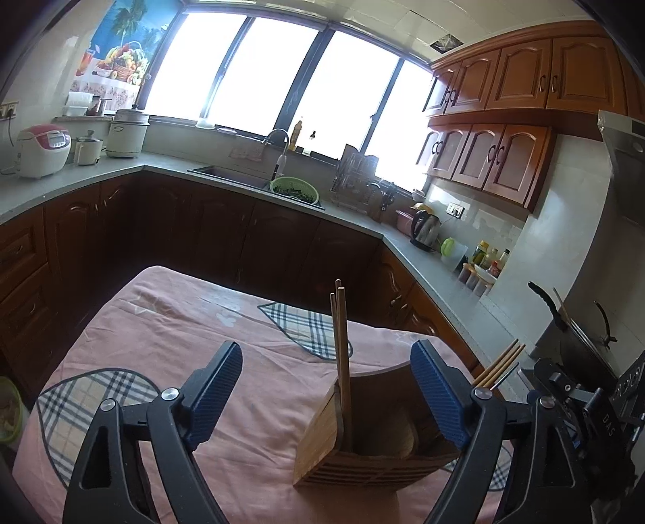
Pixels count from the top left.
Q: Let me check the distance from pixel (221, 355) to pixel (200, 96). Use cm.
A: 217 centimetres.
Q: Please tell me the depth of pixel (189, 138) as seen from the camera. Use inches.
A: 55 inches.
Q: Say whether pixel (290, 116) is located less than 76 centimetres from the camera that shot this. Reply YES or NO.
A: NO.
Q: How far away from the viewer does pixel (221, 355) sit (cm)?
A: 9 centimetres.
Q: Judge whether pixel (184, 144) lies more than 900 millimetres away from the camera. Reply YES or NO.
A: YES.
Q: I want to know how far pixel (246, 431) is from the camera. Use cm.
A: 23 centimetres.
